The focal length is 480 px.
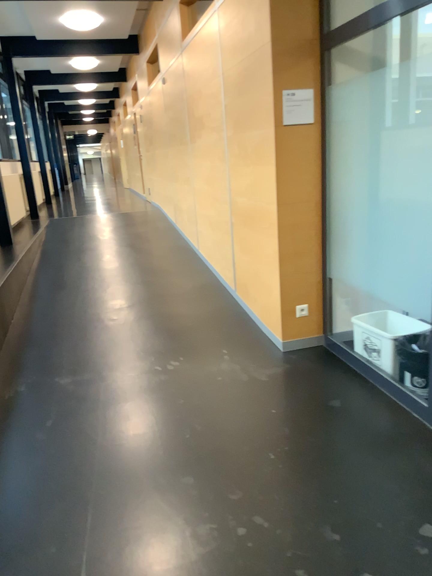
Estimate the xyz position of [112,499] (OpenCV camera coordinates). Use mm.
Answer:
(-443, 941, 2061)

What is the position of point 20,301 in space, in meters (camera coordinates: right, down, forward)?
(-1.88, 0.19, 4.60)

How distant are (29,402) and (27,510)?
1.02m

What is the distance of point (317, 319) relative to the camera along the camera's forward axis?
343 centimetres

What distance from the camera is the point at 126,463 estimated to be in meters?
2.29

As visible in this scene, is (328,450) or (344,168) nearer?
(328,450)

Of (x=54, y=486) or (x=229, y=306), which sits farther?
(x=229, y=306)

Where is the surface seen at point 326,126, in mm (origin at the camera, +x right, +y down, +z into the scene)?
(728, -1018, 3121)

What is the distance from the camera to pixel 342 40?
2768 millimetres

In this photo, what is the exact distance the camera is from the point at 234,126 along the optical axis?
3.94 m

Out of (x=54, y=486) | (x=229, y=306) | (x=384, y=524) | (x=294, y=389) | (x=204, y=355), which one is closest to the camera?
(x=384, y=524)

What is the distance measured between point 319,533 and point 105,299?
3292 millimetres

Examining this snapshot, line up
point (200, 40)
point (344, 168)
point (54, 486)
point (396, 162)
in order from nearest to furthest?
point (54, 486)
point (396, 162)
point (344, 168)
point (200, 40)

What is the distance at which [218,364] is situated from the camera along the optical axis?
331 centimetres

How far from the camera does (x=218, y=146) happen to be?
4438mm

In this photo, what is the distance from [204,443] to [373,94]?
238cm

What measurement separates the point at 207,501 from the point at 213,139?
3430mm

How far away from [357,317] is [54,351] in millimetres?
2272

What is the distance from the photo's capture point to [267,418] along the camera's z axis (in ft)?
8.52

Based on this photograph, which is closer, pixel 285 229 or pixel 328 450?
pixel 328 450

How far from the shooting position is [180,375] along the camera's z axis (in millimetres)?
3170

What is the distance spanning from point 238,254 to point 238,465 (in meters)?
2.28

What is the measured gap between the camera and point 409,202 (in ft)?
7.77
